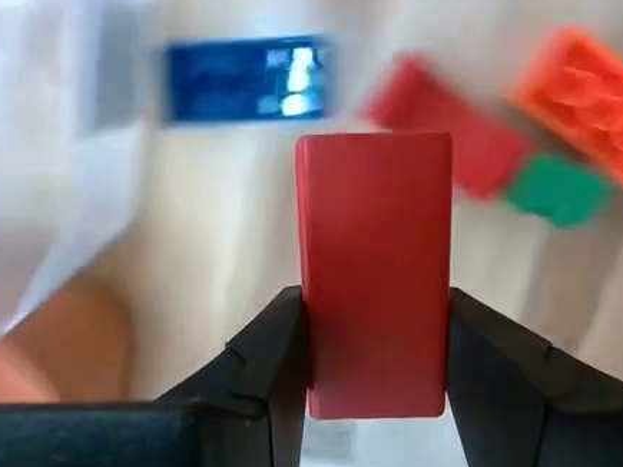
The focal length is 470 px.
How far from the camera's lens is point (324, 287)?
93 mm

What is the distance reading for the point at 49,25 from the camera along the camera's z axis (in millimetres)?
211

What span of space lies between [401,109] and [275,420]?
0.469 ft

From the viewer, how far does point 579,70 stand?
0.173 metres

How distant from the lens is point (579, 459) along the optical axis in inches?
2.06

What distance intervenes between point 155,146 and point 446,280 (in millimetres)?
171

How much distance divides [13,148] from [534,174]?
0.239 m

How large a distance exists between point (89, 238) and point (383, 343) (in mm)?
193

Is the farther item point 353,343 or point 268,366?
point 353,343

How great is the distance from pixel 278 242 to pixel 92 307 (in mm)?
90

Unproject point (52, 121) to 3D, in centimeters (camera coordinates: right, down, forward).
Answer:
(-12.3, -5.3, 22.3)

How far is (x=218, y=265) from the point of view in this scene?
0.769ft

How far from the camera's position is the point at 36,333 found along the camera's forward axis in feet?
0.585

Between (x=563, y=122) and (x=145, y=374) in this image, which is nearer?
(x=563, y=122)

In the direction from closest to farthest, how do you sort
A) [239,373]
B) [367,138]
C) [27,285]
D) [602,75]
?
[239,373]
[367,138]
[602,75]
[27,285]

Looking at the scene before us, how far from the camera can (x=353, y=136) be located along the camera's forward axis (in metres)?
0.087

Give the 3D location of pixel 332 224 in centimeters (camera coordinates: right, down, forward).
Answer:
(0.4, -0.2, 9.1)

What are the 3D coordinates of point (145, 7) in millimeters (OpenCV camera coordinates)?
(-72, -98, 203)

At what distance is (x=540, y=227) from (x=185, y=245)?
0.170m

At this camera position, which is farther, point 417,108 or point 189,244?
point 189,244

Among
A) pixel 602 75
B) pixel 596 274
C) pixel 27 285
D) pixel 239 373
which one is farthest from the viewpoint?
pixel 27 285

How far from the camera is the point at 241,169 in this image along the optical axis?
0.717ft

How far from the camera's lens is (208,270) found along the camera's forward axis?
236 mm
